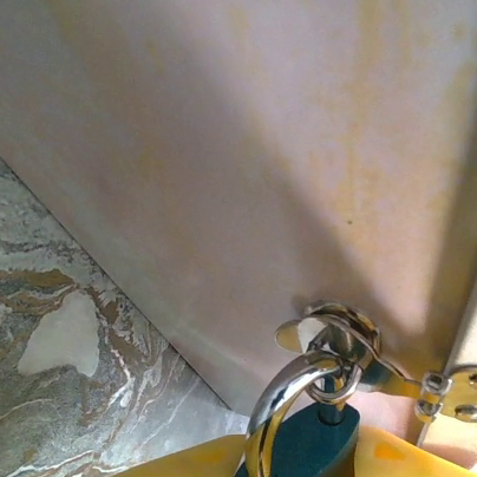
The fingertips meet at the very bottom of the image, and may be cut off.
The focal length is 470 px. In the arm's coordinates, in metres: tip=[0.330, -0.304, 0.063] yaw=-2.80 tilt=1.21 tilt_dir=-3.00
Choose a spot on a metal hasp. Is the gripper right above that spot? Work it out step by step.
Metal hasp: at (471, 394)
Spot straight below the gripper: (100, 391)
Offset right in the image ≈ 0.002 m
Offset up in the image ≈ 0.028 m
Image right, in the arm's axes = (cos(yaw), sin(yaw)) = (cos(-2.80), sin(-2.80)) = (-0.942, -0.335)
Image up, in the arm's axes = (-sin(yaw), cos(yaw)) = (0.335, -0.942)
Move = offset right * image right + offset up * image up = 0.002 * (-0.942, -0.335) + 0.028 * (0.335, -0.942) = (0.007, -0.027) m
Target = tip + move = (0.330, -0.304) + (0.007, -0.027) = (0.337, -0.331) m
Distance to move = sqrt(0.007^2 + (-0.027)^2) = 0.028 m
Lined up (within 0.02 m)? 0.028 >= 0.02, so no
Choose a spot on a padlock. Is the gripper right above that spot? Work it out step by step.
Padlock: at (295, 475)
Spot straight below the gripper: (100, 391)
Offset right in the image ≈ -0.014 m (as if seen from straight overhead; perspective puts the point's pixel right of the landing spot)
Offset up in the image ≈ 0.018 m (as if seen from straight overhead; perspective puts the point's pixel below the landing spot)
Image right, in the arm's axes = (cos(yaw), sin(yaw)) = (cos(-2.80), sin(-2.80)) = (-0.942, -0.335)
Image up, in the arm's axes = (-sin(yaw), cos(yaw)) = (0.335, -0.942)
Move = offset right * image right + offset up * image up = -0.014 * (-0.942, -0.335) + 0.018 * (0.335, -0.942) = (0.019, -0.012) m
Target = tip + move = (0.330, -0.304) + (0.019, -0.012) = (0.349, -0.316) m
Distance to move = sqrt(0.019^2 + (-0.012)^2) = 0.022 m
Lined up (within 0.02 m)? 0.022 >= 0.02, so no
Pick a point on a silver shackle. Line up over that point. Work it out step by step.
Silver shackle: at (298, 377)
Spot straight below the gripper: (100, 391)
Offset right in the image ≈ -0.006 m (as if seen from straight overhead; perspective puts the point's pixel right of the landing spot)
Offset up in the image ≈ 0.031 m
Image right, in the arm's axes = (cos(yaw), sin(yaw)) = (cos(-2.80), sin(-2.80)) = (-0.942, -0.335)
Image up, in the arm's axes = (-sin(yaw), cos(yaw)) = (0.335, -0.942)
Move = offset right * image right + offset up * image up = -0.006 * (-0.942, -0.335) + 0.031 * (0.335, -0.942) = (0.016, -0.027) m
Target = tip + move = (0.330, -0.304) + (0.016, -0.027) = (0.346, -0.331) m
Distance to move = sqrt(0.016^2 + (-0.027)^2) = 0.031 m
Lined up to begin with (within 0.02 m)? 0.031 >= 0.02, so no
